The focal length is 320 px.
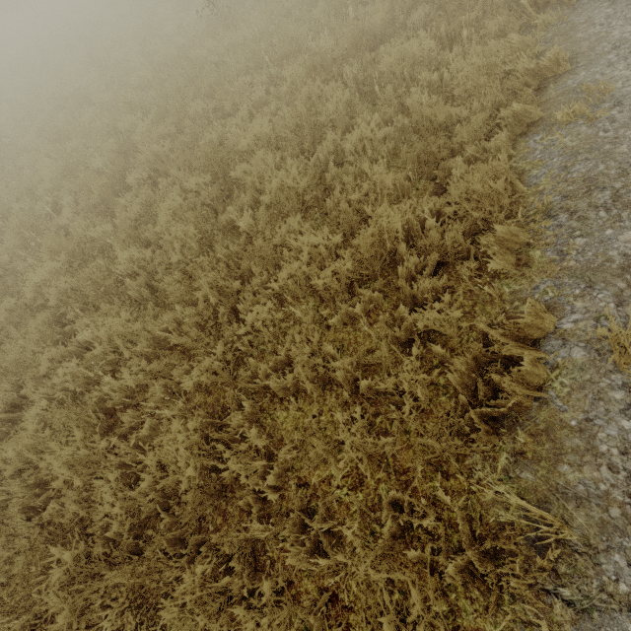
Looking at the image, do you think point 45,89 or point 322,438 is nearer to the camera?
point 322,438

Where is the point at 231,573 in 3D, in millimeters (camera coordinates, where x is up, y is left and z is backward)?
(-2097, 686, -2566)

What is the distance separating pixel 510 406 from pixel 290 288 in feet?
7.15

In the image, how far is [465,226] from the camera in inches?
125

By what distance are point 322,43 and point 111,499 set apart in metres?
7.77

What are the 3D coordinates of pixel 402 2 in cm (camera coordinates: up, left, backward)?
(561, -156, -566)

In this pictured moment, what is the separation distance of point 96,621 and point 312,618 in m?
1.96

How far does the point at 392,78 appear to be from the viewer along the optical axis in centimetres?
505

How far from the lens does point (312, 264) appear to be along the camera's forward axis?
346 cm

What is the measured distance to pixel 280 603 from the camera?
2213mm

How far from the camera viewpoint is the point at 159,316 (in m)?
3.98

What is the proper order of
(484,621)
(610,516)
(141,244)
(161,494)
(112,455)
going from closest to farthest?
(610,516), (484,621), (161,494), (112,455), (141,244)

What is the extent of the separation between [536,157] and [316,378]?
10.7 feet

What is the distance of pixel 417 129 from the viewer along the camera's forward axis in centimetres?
452

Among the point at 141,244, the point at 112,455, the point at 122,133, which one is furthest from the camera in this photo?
the point at 122,133

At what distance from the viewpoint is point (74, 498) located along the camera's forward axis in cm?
305

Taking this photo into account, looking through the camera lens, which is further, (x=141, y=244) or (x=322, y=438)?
(x=141, y=244)

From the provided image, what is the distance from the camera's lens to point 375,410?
9.49ft

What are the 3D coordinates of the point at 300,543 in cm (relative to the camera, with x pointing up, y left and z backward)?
(-173, 12, -239)

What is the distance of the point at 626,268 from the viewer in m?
2.30

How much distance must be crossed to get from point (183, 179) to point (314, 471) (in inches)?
187

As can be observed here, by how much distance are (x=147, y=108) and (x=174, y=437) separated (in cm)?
850

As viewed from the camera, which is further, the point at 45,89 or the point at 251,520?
the point at 45,89
